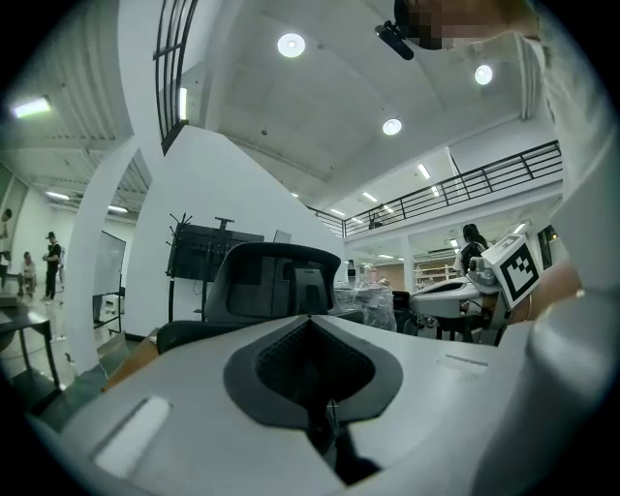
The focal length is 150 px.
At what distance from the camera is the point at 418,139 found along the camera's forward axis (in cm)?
356.5

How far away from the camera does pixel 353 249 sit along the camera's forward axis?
558.8cm

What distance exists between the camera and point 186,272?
4.591 feet

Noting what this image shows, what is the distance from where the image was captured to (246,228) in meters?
2.114

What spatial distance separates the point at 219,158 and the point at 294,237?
1947 mm

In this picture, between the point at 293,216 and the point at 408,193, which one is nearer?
the point at 293,216

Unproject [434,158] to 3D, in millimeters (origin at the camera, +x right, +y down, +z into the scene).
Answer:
(5023, -3452, 4307)

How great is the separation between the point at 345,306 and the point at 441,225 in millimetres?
3856

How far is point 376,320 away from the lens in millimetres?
1122

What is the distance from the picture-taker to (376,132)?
4153 mm

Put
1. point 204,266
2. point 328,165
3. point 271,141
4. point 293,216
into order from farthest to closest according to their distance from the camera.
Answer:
point 328,165, point 271,141, point 293,216, point 204,266

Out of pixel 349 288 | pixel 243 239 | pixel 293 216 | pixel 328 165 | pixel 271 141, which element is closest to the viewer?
pixel 349 288

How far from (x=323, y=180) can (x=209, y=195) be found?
603.9 centimetres

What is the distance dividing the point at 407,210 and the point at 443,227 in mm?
1463

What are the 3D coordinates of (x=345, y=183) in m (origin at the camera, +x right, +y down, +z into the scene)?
(1.693, -2.885, 6.583)

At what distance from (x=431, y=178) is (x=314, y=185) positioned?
5.847 meters

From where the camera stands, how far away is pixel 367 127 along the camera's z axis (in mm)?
4049

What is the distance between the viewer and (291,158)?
5764mm

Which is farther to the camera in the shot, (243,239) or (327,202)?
(327,202)

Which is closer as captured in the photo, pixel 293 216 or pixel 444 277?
pixel 293 216

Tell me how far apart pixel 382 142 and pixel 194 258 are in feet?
21.143

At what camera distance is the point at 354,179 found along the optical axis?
614.7cm

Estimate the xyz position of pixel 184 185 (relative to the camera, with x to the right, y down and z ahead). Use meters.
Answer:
(-1.845, -0.859, 1.671)
